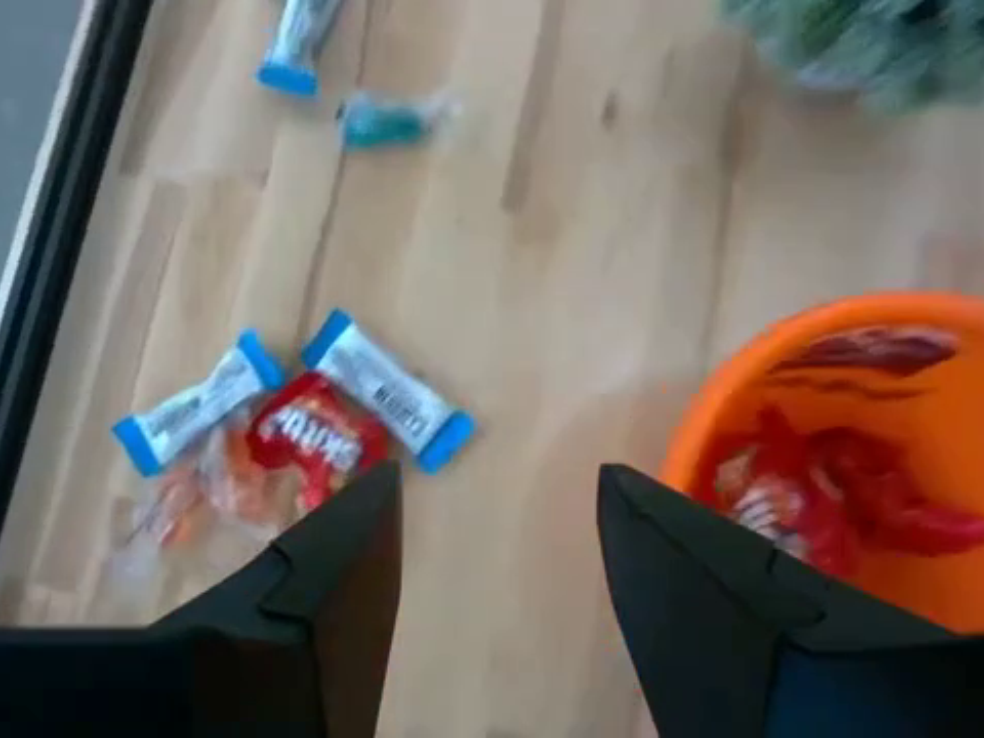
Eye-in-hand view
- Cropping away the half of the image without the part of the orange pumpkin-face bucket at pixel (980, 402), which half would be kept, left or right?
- right
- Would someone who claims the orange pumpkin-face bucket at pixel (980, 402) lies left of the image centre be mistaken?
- yes
